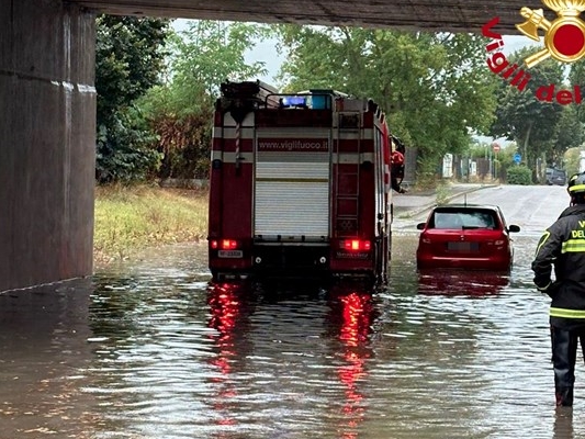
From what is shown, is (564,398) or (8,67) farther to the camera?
(8,67)

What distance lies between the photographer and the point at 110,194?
140ft

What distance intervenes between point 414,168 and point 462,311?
57.3 metres

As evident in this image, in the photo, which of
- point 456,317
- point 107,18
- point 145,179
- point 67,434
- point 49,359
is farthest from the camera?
point 145,179

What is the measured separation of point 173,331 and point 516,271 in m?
13.3

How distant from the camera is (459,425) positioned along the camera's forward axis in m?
9.83

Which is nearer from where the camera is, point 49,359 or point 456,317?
point 49,359

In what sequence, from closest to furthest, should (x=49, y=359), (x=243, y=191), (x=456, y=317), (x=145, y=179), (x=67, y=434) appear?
1. (x=67, y=434)
2. (x=49, y=359)
3. (x=456, y=317)
4. (x=243, y=191)
5. (x=145, y=179)

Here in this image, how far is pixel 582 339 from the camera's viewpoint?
1040 centimetres

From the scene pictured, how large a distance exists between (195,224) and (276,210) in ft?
63.4

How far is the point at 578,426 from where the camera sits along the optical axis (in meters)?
9.85

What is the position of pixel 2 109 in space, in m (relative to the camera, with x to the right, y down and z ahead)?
(-4.20, -1.60, 19.95)

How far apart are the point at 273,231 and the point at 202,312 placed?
331 cm

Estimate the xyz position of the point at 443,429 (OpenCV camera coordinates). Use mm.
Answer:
(1065, 1478, 9642)

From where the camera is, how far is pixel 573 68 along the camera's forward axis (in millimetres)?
61258

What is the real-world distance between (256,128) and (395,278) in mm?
5436

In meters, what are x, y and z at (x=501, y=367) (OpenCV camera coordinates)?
(1.99, 1.41, 13.08)

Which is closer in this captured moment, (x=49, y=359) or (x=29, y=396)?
(x=29, y=396)

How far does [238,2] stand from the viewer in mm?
22484

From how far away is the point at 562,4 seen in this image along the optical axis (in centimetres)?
2032

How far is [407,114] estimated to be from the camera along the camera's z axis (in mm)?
68797

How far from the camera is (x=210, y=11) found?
23852mm

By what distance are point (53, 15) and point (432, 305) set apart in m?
7.83
